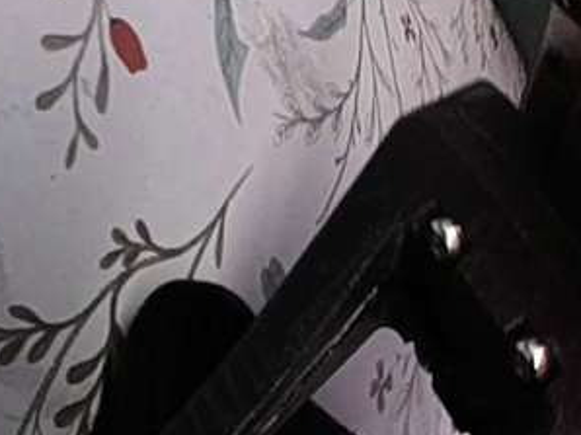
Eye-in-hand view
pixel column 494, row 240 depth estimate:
9.2cm.
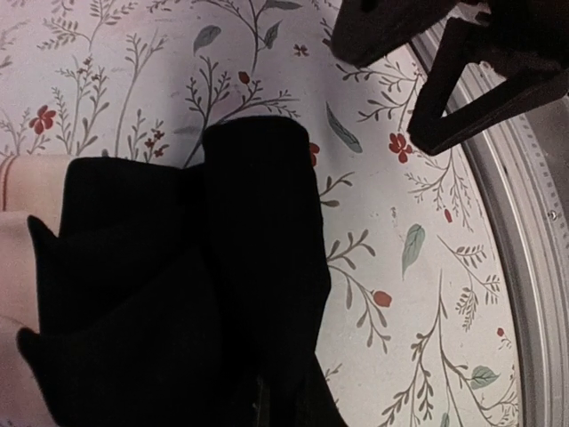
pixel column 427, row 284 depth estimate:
14.0cm.
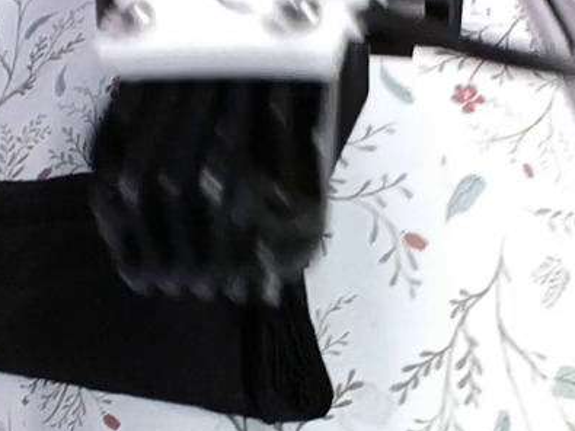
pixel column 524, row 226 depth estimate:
20.7cm.
